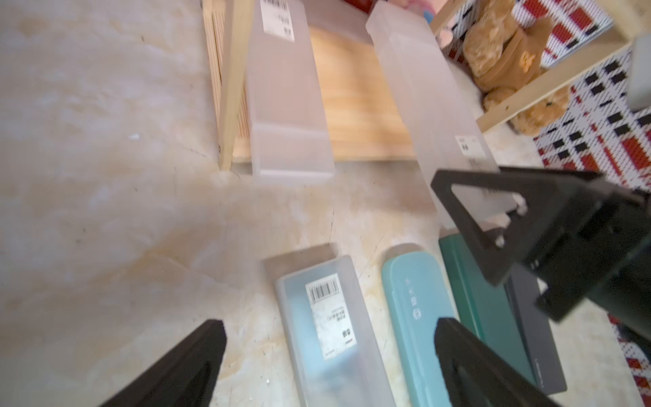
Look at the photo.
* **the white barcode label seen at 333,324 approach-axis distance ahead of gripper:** 6.3 cm
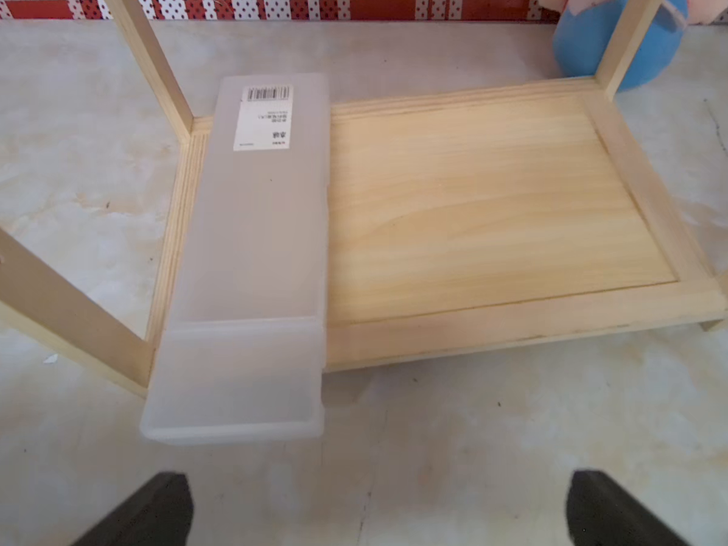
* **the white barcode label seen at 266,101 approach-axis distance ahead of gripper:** 20.8 cm
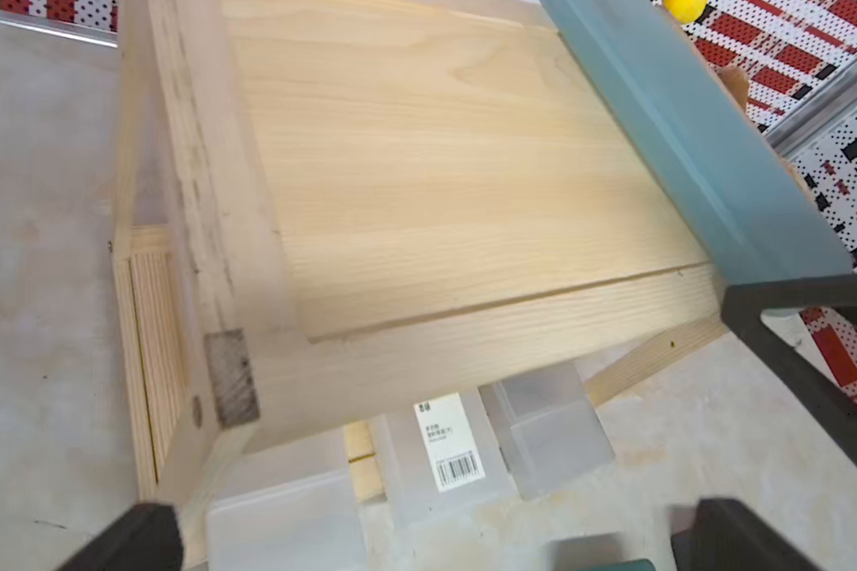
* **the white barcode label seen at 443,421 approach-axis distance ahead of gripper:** 18.6 cm
